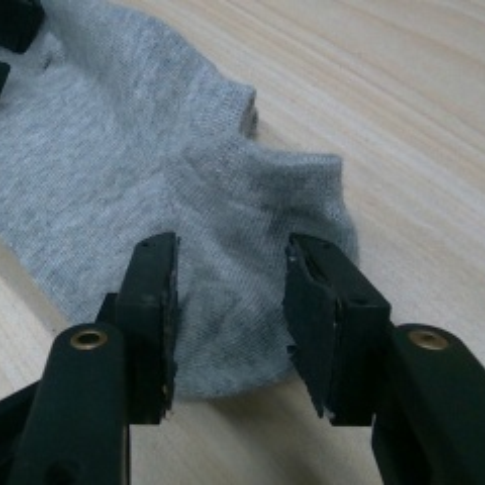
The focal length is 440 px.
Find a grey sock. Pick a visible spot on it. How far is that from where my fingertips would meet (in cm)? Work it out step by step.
Where the fingertips would meet: pixel (230, 267), depth ≈ 11.2 cm
Grey sock: pixel (112, 156), depth ≈ 11.8 cm
Forward = object depth − fingertip depth = 11.8 − 11.2 = 0.6 cm
Right of the fingertips ≈ -3.1 cm
Down from the fingertips ≈ -3.0 cm
Distance = √(forward² + right² + down²) = √(0.6² + (-3.1)² + (-3.0)²) = 4.4 cm
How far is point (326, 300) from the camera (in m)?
0.072
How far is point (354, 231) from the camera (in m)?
0.095
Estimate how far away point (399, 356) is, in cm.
6.3
